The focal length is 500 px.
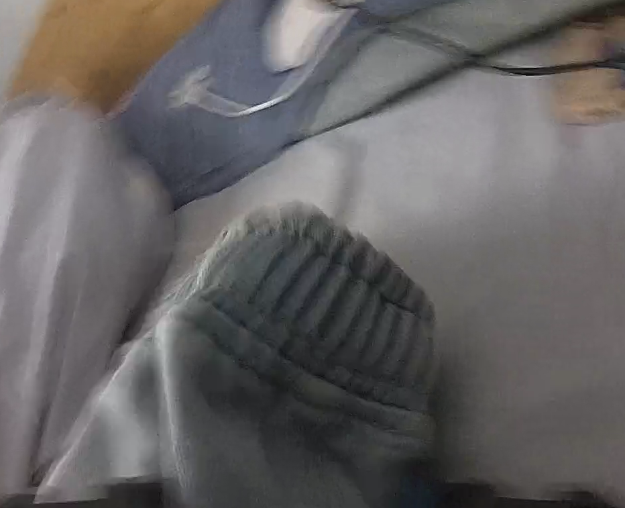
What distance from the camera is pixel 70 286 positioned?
1.339 ft

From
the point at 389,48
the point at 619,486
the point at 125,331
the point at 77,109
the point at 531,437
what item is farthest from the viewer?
the point at 77,109

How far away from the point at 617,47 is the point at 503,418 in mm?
171

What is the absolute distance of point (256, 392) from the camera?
10.1 centimetres

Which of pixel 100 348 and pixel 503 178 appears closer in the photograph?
pixel 503 178

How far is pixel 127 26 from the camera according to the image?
2.627ft

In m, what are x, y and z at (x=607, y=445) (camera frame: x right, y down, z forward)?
(0.073, 0.044, 0.101)

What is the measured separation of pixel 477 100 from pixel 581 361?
16.3 centimetres

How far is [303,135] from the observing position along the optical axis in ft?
1.305

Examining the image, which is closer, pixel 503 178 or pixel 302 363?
pixel 302 363

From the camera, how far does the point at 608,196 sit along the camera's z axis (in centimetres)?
14.8

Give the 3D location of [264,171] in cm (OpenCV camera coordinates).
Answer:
(-4.0, -7.0, 41.7)

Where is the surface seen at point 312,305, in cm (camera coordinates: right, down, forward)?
(0.0, 1.1, 10.9)

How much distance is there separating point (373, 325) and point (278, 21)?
0.332 m

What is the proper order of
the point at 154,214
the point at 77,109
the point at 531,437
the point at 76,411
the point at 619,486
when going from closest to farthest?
1. the point at 619,486
2. the point at 531,437
3. the point at 76,411
4. the point at 154,214
5. the point at 77,109

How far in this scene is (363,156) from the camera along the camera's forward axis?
29.4 cm

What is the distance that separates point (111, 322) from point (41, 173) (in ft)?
0.722

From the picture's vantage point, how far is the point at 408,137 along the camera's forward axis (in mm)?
270

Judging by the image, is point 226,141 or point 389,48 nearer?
point 389,48

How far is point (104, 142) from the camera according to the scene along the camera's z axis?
22.77 inches

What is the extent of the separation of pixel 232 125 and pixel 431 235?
0.317 metres

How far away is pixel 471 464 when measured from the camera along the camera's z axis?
124 millimetres

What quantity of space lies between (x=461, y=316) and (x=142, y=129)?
21.55 inches
